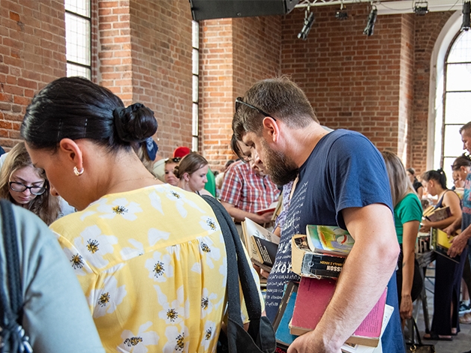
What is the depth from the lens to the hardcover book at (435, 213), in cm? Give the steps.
Edge pixels: (423, 215), (451, 213)
True size across the view ≈ 29.7 cm
Apparent size = √((451 − 423)² + (215 − 213)²) = 28 px
Focal length ≈ 560 px
Depth = focal length × true size / apparent size = 560 × 29.7 / 28 = 594.0 cm
